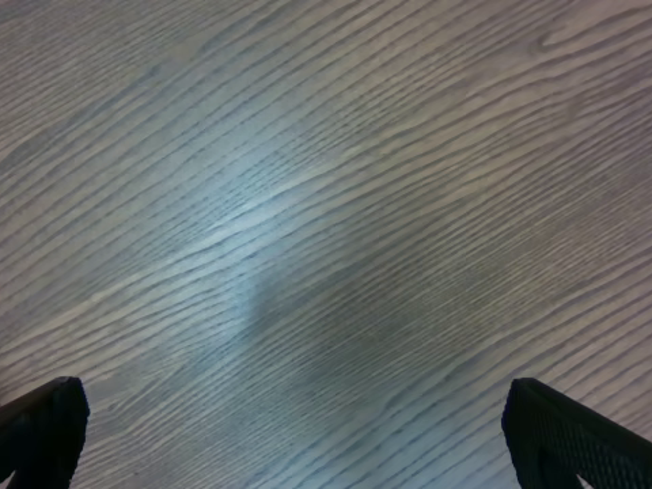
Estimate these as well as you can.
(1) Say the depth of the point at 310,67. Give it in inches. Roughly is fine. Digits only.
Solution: 12
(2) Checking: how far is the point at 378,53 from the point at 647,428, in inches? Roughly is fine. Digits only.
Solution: 13
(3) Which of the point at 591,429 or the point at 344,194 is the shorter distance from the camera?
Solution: point at 591,429
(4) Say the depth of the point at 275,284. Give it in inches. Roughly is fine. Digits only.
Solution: 12
